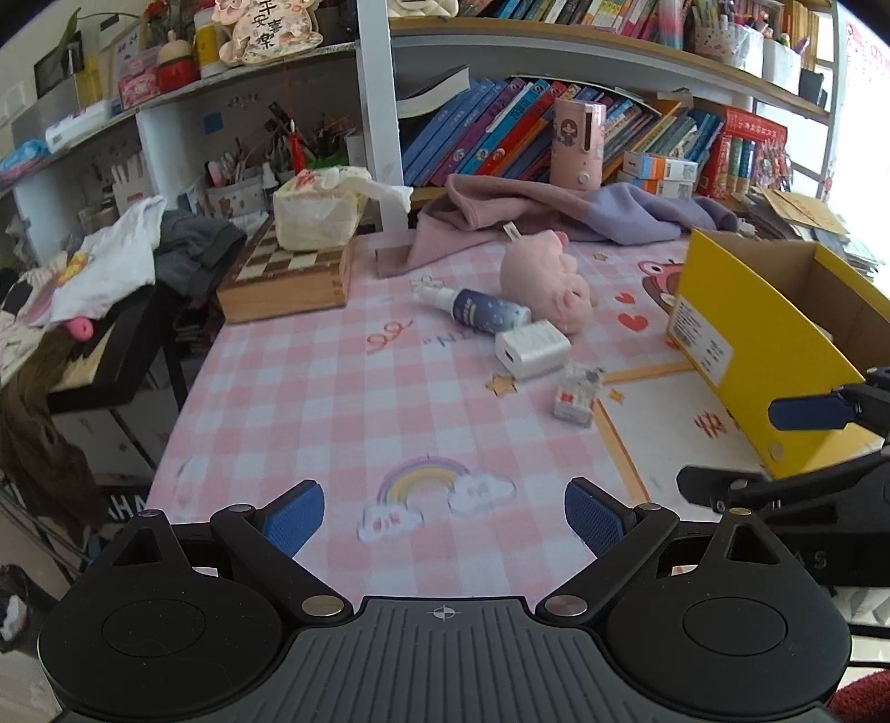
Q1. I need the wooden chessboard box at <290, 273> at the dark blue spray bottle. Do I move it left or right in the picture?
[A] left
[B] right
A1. [B]

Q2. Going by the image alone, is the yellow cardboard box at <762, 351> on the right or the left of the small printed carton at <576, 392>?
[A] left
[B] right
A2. [B]

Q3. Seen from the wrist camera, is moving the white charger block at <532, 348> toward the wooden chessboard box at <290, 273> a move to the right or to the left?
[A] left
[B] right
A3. [A]

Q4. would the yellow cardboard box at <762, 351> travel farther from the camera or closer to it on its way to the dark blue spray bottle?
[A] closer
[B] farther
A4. [B]

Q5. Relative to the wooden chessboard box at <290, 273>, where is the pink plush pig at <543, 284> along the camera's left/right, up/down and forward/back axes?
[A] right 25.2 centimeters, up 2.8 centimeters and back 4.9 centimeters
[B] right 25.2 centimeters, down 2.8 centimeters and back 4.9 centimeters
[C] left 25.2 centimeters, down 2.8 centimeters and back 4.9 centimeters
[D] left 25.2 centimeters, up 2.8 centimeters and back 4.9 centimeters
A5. [B]

